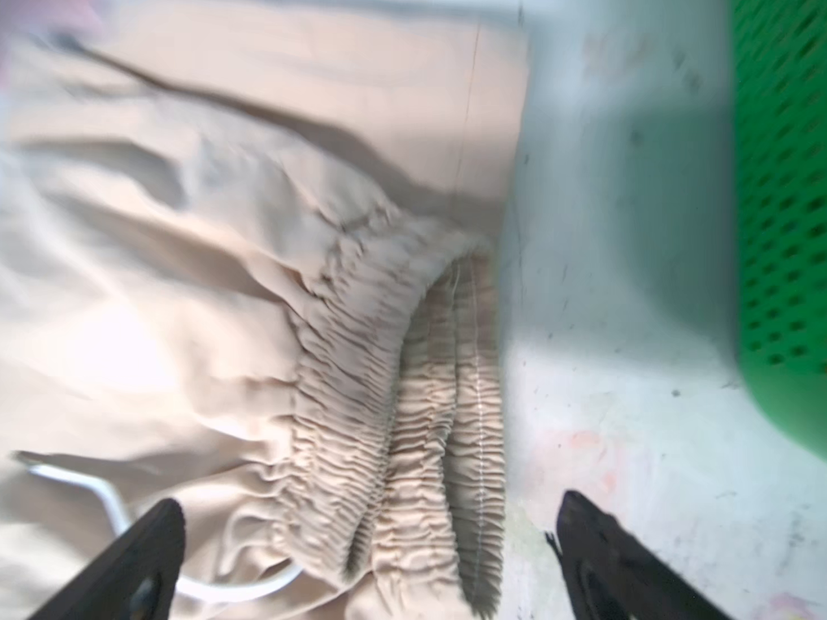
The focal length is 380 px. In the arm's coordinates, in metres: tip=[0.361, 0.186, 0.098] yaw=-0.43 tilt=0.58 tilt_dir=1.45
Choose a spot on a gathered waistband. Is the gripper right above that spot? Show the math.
Gathered waistband: pixel (370, 383)
Going straight down, the gripper lands at: (380, 462)
Gap right in the image ~ -0.004 m
Gap up in the image ~ 0.025 m
Image right, in the arm's axes = (cos(yaw), sin(yaw)) = (cos(-0.43), sin(-0.43)) = (0.909, -0.417)
Image up, in the arm's axes = (-sin(yaw), cos(yaw)) = (0.417, 0.909)
Move = gap right * image right + gap up * image up = -0.004 * (0.909, -0.417) + 0.025 * (0.417, 0.909) = (0.007, 0.024) m
Goal = tip + move = (0.361, 0.186) + (0.007, 0.024) = (0.368, 0.210) m
Length of the move = sqrt(0.007**2 + 0.024**2) = 0.025 m
Lined up (within 0.02 m)? 0.025 >= 0.02, so no
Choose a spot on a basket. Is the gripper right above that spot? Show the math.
Basket: pixel (810, 177)
Going straight down, the gripper lands at: (380, 462)
Gap right in the image ~ 0.138 m
Gap up in the image ~ 0.088 m
Image right, in the arm's axes = (cos(yaw), sin(yaw)) = (cos(-0.43), sin(-0.43)) = (0.909, -0.417)
Image up, in the arm's axes = (-sin(yaw), cos(yaw)) = (0.417, 0.909)
Move = gap right * image right + gap up * image up = 0.138 * (0.909, -0.417) + 0.088 * (0.417, 0.909) = (0.162, 0.022) m
Goal = tip + move = (0.361, 0.186) + (0.162, 0.022) = (0.523, 0.208) m
Length of the move = sqrt(0.162**2 + 0.022**2) = 0.163 m
Lined up (within 0.02 m)? 0.163 >= 0.02, so no
